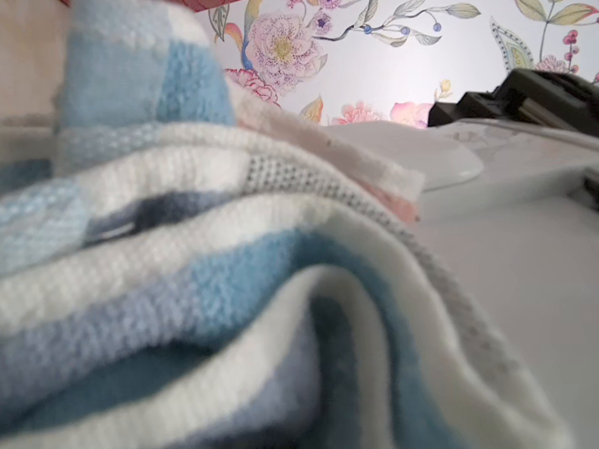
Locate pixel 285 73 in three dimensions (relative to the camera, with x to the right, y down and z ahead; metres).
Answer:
(-0.027, -0.227, 0.687)

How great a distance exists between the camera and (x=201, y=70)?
6.5 centimetres

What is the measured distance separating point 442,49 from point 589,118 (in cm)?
59.3

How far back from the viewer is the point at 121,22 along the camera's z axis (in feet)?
0.187

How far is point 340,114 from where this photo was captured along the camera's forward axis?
713 millimetres

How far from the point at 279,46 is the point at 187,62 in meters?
0.662

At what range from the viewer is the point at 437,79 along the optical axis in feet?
2.414

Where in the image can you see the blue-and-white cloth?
(200, 299)

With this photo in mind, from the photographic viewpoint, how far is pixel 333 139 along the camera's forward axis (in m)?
0.082

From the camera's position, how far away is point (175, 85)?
63mm

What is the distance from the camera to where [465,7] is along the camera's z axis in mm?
729

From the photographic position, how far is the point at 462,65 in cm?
74.1

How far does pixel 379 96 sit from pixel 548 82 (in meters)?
0.530

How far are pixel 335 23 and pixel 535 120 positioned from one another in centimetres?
55.6

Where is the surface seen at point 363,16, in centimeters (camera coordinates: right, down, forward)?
(9.4, -30.6, 69.7)
